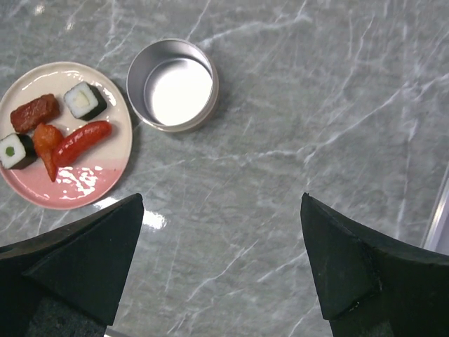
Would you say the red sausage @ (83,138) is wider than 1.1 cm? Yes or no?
Yes.
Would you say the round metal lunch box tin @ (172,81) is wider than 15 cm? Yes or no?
No.
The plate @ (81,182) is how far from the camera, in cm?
39.1 cm.
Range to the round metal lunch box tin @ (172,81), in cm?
38.8 cm.
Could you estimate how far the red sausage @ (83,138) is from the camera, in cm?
36.6 cm.
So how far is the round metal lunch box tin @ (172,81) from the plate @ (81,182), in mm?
194 mm.
